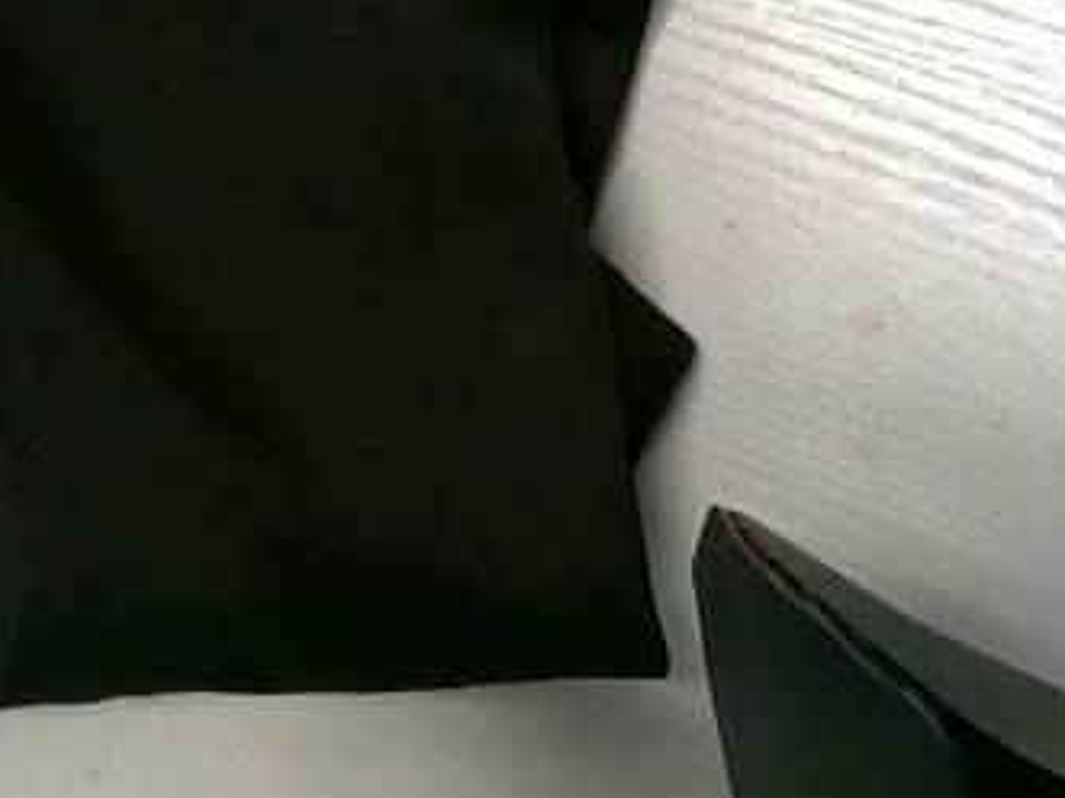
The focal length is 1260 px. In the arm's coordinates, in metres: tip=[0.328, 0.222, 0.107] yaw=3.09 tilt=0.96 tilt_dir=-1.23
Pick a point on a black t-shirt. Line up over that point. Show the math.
Black t-shirt: pixel (188, 226)
Going straight down, the gripper lands at: (602, 483)
Offset right in the picture ≈ -0.078 m
Offset up in the picture ≈ 0.047 m
Picture right, in the arm's axes = (cos(yaw), sin(yaw)) = (cos(3.09), sin(3.09)) = (-0.999, 0.052)
Picture up, in the arm's axes = (-sin(yaw), cos(yaw)) = (-0.052, -0.999)
Move = offset right × picture right + offset up × picture up = -0.078 × (-0.999, 0.052) + 0.047 × (-0.052, -0.999) = (0.075, -0.051) m
Target = tip + move = (0.328, 0.222) + (0.075, -0.051) = (0.403, 0.171) m
Length of the move = √(0.075² + (-0.051)²) = 0.091 m
Lined up before moving (within 0.02 m)? 0.091 ≥ 0.02, so no
